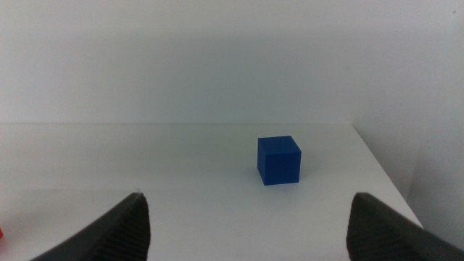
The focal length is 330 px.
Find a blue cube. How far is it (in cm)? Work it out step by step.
Position in the image: (279, 151)
Endpoints: (277, 136), (281, 183)
Apparent size = sqrt((281 - 277)^2 + (183 - 136)^2) = 47 px
Real size: about 6.8 cm
Distance from the camera = focal length * real size / apparent size = 330 * 6.8 / 47 = 47.7 cm
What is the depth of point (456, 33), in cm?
54.5
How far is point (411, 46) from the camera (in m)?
0.575
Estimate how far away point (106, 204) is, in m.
0.426
